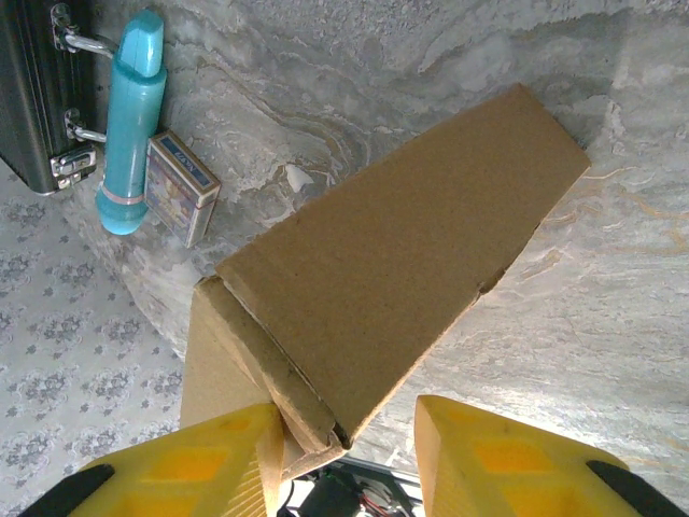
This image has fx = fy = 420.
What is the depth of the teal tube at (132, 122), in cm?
28.6
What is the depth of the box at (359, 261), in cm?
9.2
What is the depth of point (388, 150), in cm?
21.0
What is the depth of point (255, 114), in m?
0.252
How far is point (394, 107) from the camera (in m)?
0.193
